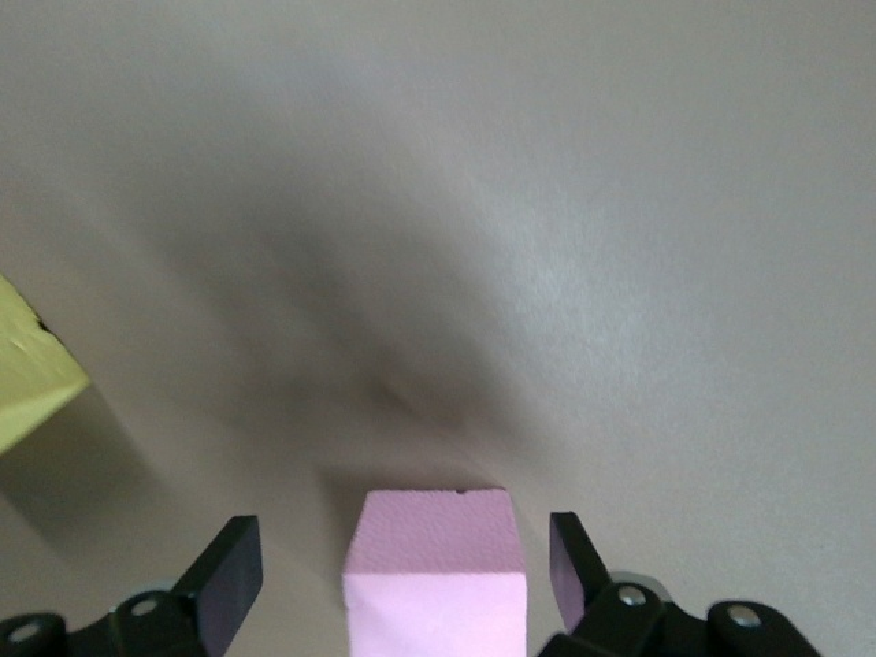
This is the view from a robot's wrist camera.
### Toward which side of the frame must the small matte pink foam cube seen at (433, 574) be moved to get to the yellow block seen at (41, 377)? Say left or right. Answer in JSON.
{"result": "left"}

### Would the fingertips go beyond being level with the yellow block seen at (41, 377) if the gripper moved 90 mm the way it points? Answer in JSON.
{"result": true}

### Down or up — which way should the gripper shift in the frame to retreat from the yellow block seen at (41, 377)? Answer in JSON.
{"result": "down"}

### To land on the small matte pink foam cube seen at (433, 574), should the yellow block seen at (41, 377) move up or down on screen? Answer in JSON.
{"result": "down"}

